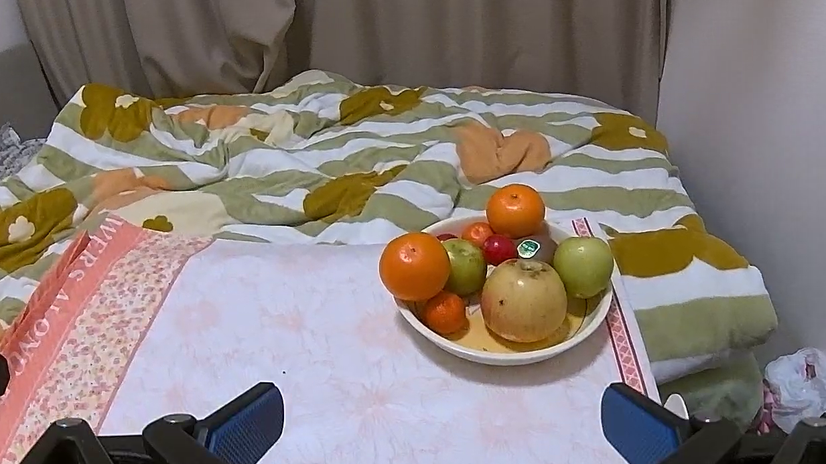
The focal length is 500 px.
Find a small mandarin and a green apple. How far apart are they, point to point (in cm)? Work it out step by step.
Small mandarin: pixel (445, 311), depth ≈ 41.7 cm
Green apple: pixel (583, 266), depth ≈ 41.5 cm
Gap across the image ≈ 12.4 cm
Depth gap = 41.7 − 41.5 = 0.2 cm
Total distance = √(gap across the image² + depth gap²) = √(12.4² + 0.2²) = 12.4 cm
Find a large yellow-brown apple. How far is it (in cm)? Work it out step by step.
Location: (524, 300)
Opposite edges: (480, 306), (569, 301)
Apparent size = √((569 − 480)² + (306 − 301)²) = 89 px
Actual size ≈ 7.4 cm
Depth = focal length × actual size / apparent size = 500 × 7.4 / 89 = 41.6 cm
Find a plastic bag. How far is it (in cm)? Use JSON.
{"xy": [796, 380], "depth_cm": 66.9}
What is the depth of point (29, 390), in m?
0.373
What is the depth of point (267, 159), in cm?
103.6
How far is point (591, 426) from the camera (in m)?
0.361
